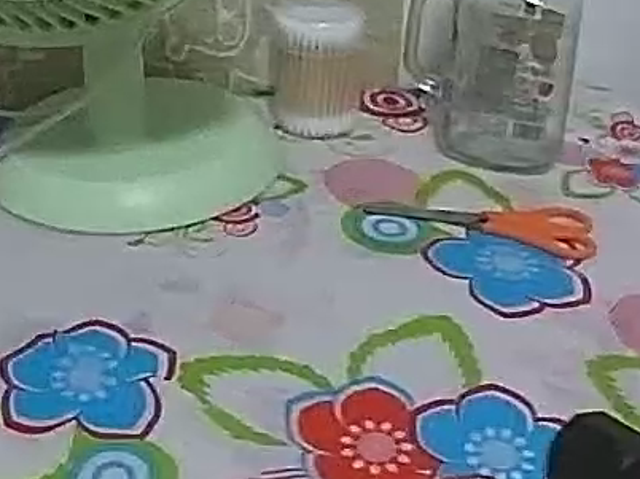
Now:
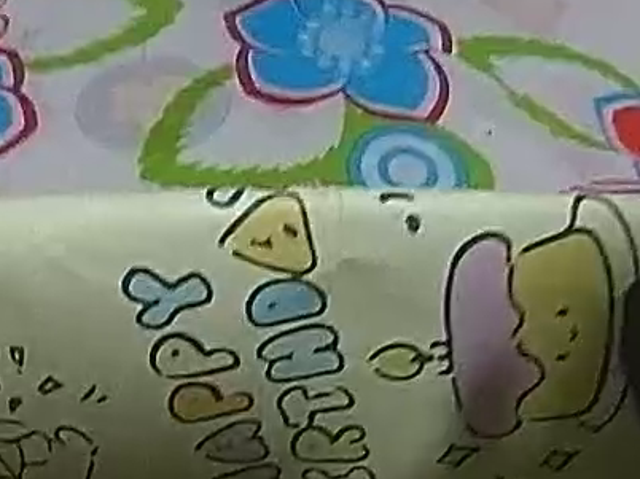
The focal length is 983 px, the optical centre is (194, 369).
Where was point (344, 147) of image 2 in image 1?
[69, 464]
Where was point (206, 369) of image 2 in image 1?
out of view
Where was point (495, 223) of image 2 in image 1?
out of view
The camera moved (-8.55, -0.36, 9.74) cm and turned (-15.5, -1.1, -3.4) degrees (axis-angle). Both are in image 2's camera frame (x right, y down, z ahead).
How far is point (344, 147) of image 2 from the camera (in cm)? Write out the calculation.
Same point in image 1: (69, 464)
Lens distortion: small
Corrected for the turn = (69, 464) rotated by (15.5, 1.1, 3.4) degrees = (89, 189)
Parallax in x = 89 - 344 = -255 px
Pixels from centre = 89 - 194 = -105 px
Depth = (focal length * move right - pixels from centre * move ahead) / parallax = (983 * (-8.55) - (-105) * 9.74) / (-255) = (-8404.65 - (-1022.7)) / (-255) = -7381.95 / (-255) = 28.9 cm
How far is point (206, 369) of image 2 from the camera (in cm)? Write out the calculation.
Same point in image 1: out of view, so can't triangulate
Estimated depth: about 14.3 cm
